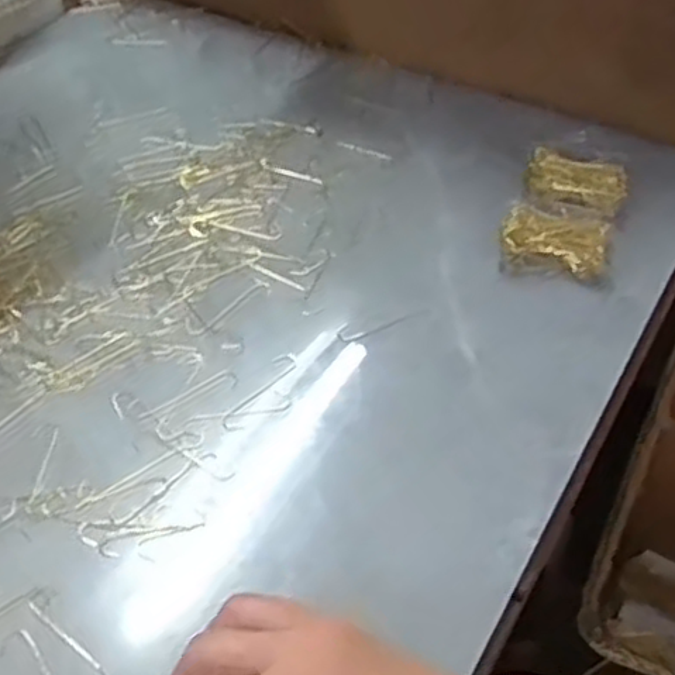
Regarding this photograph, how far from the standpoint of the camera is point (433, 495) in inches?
18.80

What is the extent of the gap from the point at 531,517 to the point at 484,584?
48 millimetres

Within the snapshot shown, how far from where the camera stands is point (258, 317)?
0.57m

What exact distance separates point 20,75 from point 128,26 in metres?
0.13

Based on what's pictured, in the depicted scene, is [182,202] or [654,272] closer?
[654,272]

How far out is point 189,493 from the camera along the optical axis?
18.76 inches

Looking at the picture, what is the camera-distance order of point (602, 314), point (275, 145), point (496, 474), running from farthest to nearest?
point (275, 145) > point (602, 314) > point (496, 474)

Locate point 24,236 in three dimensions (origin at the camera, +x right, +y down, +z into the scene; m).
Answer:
(-0.215, -0.070, 0.631)

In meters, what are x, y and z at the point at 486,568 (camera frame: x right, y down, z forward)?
(0.073, 0.113, 0.438)

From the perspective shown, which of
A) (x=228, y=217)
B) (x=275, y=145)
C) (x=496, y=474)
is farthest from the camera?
(x=275, y=145)

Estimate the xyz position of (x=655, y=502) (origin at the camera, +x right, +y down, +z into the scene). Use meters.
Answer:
(0.317, 0.164, 0.885)

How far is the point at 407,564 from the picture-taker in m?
0.44

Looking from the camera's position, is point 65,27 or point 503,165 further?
point 65,27

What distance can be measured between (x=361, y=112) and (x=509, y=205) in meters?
0.18

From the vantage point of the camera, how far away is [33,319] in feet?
1.87

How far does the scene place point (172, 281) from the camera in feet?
1.96

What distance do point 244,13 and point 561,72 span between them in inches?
12.65

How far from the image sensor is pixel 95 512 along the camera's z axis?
18.41 inches

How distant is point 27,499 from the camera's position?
1.551ft

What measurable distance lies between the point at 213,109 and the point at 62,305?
26.0cm

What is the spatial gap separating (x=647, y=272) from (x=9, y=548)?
0.42 metres

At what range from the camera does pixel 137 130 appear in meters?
0.74

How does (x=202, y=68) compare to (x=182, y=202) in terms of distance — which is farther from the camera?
(x=202, y=68)
